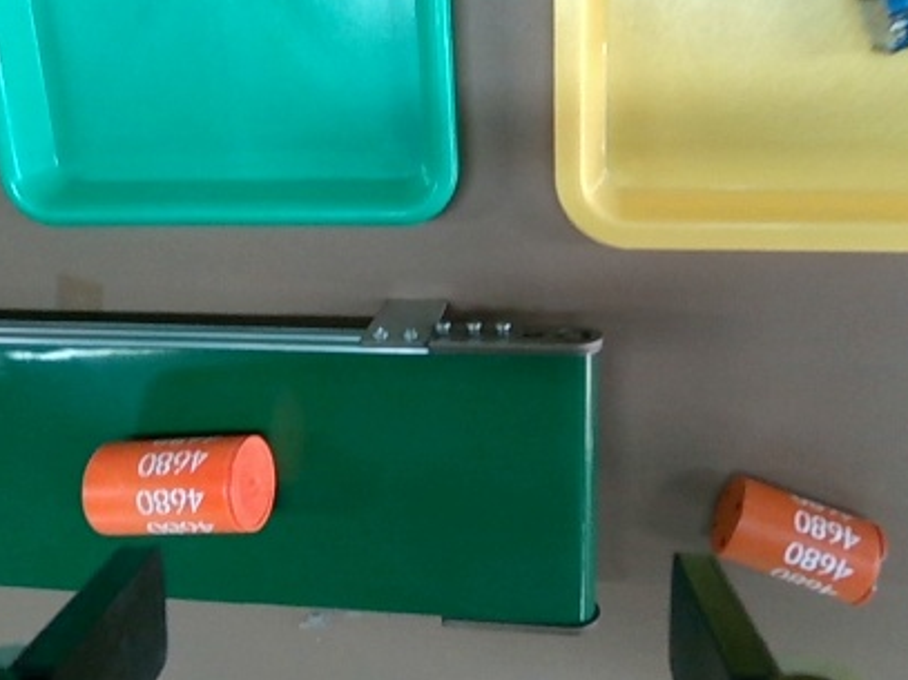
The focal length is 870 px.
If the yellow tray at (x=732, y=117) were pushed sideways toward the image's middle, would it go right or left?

Left

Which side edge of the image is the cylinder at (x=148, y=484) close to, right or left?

Left

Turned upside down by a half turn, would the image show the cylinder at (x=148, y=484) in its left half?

No

